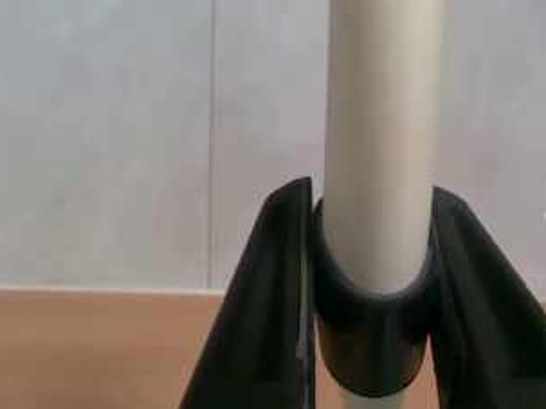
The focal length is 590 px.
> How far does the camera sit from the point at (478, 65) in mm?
617
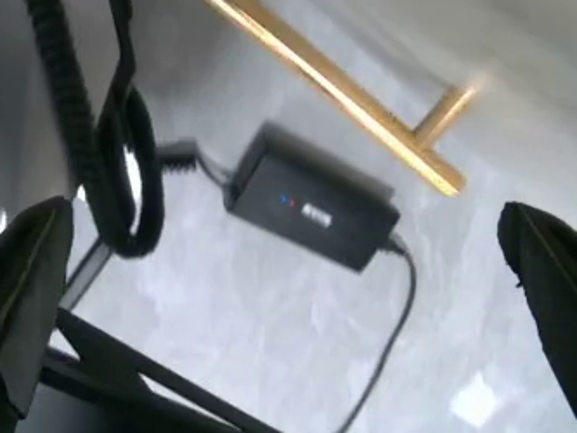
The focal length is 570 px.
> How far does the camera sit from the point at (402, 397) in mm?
1052
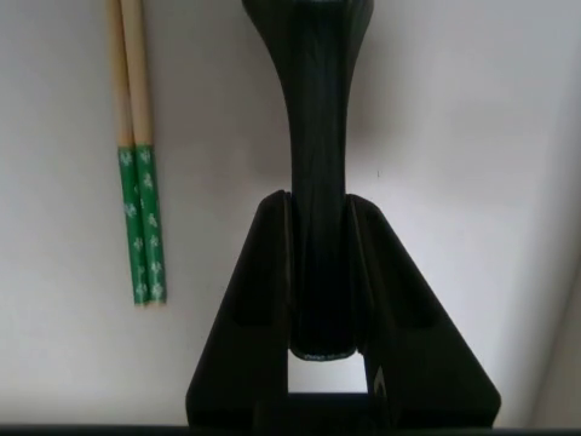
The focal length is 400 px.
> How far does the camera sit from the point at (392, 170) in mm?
186
